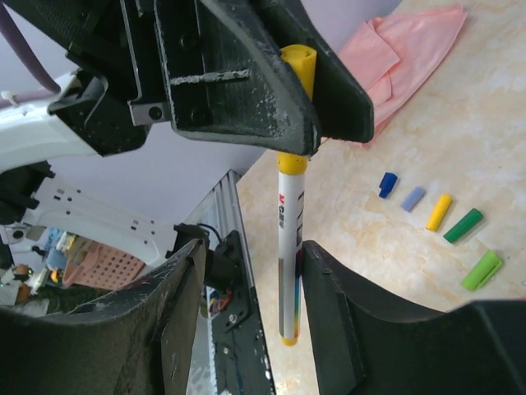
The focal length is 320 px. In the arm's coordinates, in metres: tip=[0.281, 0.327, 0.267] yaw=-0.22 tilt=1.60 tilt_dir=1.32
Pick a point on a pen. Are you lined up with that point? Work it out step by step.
Pen: pixel (288, 246)
Spot straight below the gripper: (465, 357)
Gap right in the picture ≈ 0.021 m, after correcting for the viewing angle (in raw pixels, the point is left of the landing spot)
Gap up in the picture ≈ -0.013 m, after correcting for the viewing angle (in raw pixels, the point is above the landing spot)
Picture right, in the arm's axes = (cos(yaw), sin(yaw)) = (cos(-0.22), sin(-0.22)) = (0.976, -0.218)
Picture up, in the arm's axes = (-sin(yaw), cos(yaw)) = (0.218, 0.976)
Move = gap right * picture right + gap up * picture up = 0.021 * (0.976, -0.218) + (-0.013) * (0.218, 0.976) = (0.018, -0.017) m
New position = tip + move = (0.281, 0.327) + (0.018, -0.017) = (0.299, 0.310) m
Length of the move = sqrt(0.018^2 + (-0.017)^2) = 0.025 m
Lined up (within 0.02 m)? 0.025 >= 0.02, so no
